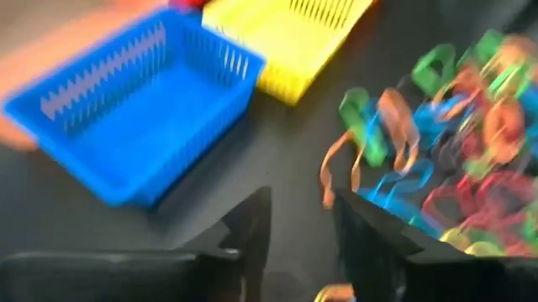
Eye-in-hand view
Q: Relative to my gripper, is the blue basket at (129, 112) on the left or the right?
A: left
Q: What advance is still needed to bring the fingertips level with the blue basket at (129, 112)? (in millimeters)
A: about 139 millimeters
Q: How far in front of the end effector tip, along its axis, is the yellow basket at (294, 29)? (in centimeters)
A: about 25.0 centimeters
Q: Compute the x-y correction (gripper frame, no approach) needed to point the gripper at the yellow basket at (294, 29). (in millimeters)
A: 16 millimeters to the right, 84 millimeters up
